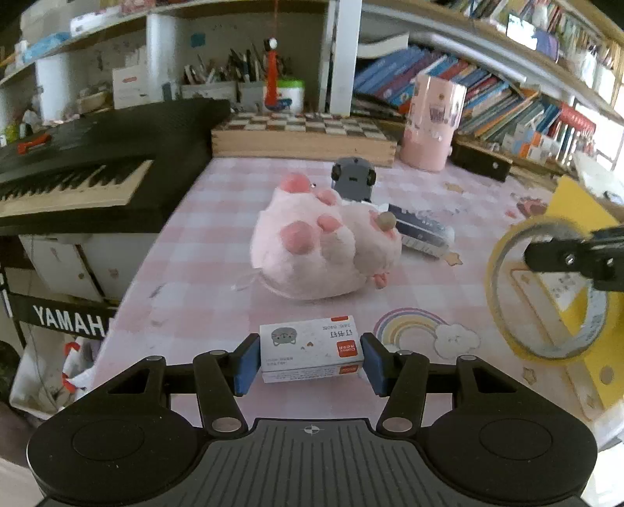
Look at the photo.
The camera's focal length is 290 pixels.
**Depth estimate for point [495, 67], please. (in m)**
0.463

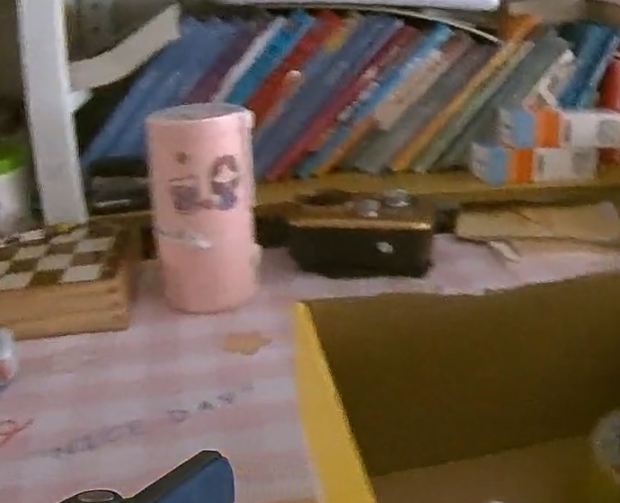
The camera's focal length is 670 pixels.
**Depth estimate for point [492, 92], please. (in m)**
0.743

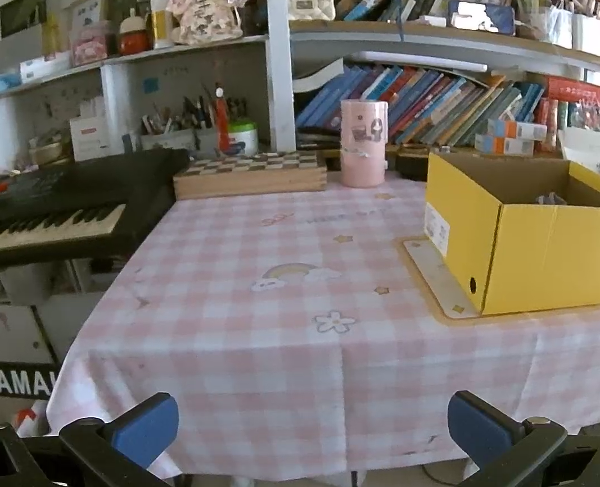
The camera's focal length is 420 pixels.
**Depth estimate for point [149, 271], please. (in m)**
0.513

